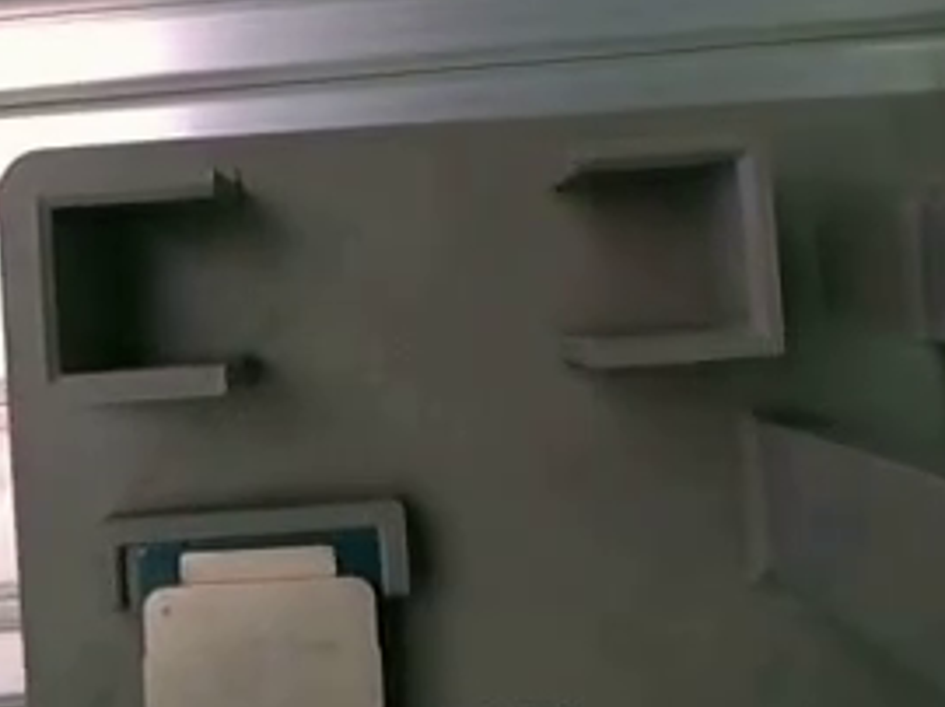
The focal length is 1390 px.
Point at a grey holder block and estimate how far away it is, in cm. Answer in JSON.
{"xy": [677, 239], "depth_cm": 27.1}
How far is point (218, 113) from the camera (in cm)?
27.8
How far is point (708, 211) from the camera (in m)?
0.257
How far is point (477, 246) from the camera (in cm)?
27.1
